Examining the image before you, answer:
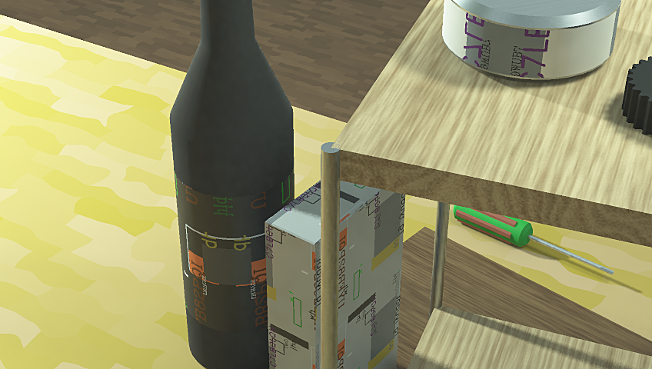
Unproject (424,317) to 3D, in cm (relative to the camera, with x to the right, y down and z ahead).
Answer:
(7.1, 9.6, 84.9)

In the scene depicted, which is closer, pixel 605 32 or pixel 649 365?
pixel 605 32

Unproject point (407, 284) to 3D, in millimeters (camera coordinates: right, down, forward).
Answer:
(61, 75, 879)

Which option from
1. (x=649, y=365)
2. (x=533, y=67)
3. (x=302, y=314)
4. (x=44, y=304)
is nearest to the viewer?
(x=533, y=67)

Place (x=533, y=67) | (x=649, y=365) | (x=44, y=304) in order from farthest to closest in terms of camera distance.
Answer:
(x=44, y=304) > (x=649, y=365) > (x=533, y=67)

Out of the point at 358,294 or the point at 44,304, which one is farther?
the point at 44,304

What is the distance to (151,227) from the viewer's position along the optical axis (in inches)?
36.88

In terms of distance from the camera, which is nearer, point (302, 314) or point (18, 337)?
point (302, 314)

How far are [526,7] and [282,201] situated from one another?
0.793ft

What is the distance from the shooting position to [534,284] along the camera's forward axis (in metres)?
0.879

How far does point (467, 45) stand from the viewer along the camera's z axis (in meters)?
0.561

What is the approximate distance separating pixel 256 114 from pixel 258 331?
16.4 centimetres

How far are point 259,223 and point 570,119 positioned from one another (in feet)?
0.835

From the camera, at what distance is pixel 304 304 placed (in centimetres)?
68.0

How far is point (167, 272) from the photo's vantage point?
2.923ft

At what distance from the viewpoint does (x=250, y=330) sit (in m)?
0.776

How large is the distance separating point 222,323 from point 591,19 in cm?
34.2

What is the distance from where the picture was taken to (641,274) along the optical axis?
2.923 feet

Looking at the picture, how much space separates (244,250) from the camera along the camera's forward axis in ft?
2.418

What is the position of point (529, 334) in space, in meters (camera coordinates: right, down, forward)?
(0.140, 0.103, 0.811)

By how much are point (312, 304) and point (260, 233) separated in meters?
0.077

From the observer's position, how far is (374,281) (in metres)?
0.726

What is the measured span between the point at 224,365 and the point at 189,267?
0.078 meters
